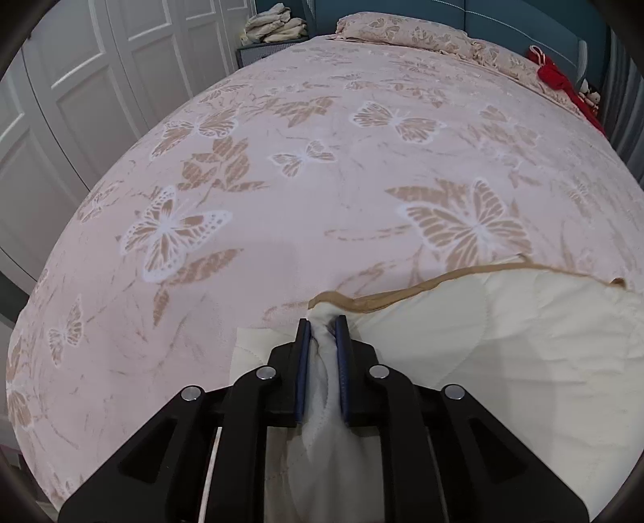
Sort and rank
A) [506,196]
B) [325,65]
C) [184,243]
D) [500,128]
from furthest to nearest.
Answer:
[325,65] > [500,128] > [506,196] > [184,243]

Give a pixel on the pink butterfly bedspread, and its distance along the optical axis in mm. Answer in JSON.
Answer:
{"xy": [322, 160], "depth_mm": 234}

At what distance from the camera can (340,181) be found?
8.48 inches

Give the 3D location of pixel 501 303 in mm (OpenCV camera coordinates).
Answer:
(119, 28, 131)

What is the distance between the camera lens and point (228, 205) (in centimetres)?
20.3

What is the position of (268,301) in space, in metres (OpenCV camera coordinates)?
(-0.034, 0.026, 0.155)

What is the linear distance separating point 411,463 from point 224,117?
16.32 inches

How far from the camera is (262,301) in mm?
154

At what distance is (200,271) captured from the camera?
0.167 meters

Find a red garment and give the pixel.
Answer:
(565, 85)

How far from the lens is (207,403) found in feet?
0.200

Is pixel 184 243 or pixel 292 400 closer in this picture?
pixel 292 400

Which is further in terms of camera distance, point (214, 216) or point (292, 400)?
point (214, 216)

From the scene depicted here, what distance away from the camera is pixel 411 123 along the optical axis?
28.4 cm

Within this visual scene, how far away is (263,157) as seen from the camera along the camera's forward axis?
0.241m

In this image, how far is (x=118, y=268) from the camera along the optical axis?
170 mm

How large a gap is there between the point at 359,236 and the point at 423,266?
0.052m

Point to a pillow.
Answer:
(423,36)

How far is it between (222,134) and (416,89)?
0.369m

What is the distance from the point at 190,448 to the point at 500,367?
152 mm
